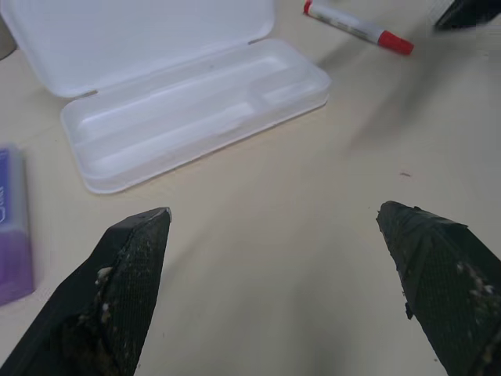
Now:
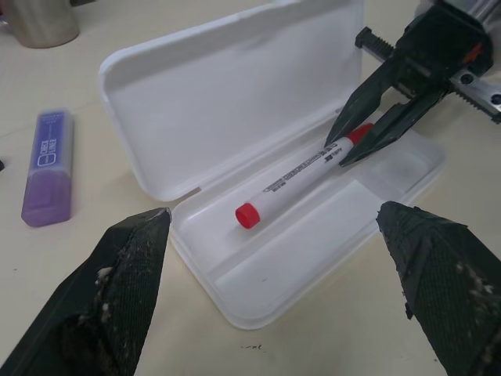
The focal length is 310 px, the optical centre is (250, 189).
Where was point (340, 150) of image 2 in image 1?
moved
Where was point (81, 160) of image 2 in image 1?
[39, 209]
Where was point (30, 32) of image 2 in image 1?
out of view
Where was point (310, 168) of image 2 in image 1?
moved
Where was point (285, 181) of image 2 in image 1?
moved
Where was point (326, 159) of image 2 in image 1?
moved
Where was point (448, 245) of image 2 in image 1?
on the gripper
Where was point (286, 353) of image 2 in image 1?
out of view
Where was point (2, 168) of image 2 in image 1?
out of view
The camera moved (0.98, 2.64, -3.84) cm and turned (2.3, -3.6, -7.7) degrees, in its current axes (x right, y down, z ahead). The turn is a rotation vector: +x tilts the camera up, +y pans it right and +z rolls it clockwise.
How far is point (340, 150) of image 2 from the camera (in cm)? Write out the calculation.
Match in image 1: it moved, so can't triangulate
Depth ~ 21.1 cm
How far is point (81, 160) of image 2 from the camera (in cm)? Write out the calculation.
Match in image 1: (39, 209)
Lens distortion: small
With the camera's turn undone = (39, 209) rotated by (-2.3, 3.6, 7.7) degrees = (64, 194)
Parallax in y = 194 - 160 = 34 px
Pixels from centre = 194 - 189 = 5 px
Depth = (focal length * move down - pixels from centre * move ahead) / parallax = (310 * 2.64 - 5 * (-3.84)) / 34 = (818.4 - (-19.2)) / 34 = 837.6 / 34 = 24.6 cm
